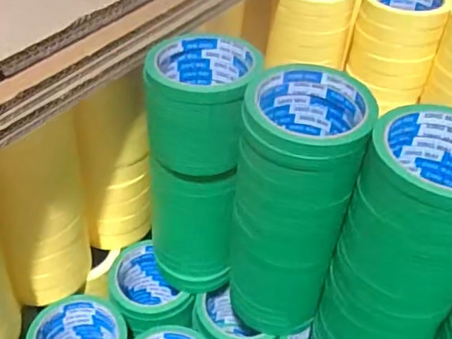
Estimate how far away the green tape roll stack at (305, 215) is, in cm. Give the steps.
Endpoints: (326, 67), (244, 323)
Physical span ~ 23.2 cm
Span in the image = sqrt((326 - 244)**2 + (323 - 67)**2) = 269 px
Focal length ~ 520 px
Distance = focal length * physical span / span in the image = 520 * 23.2 / 269 = 44.8 cm
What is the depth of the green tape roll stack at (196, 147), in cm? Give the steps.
Endpoints: (218, 34), (177, 289)
Physical span ~ 23.9 cm
Span in the image = sqrt((218 - 177)**2 + (289 - 34)**2) = 258 px
Distance = focal length * physical span / span in the image = 520 * 23.9 / 258 = 48.2 cm
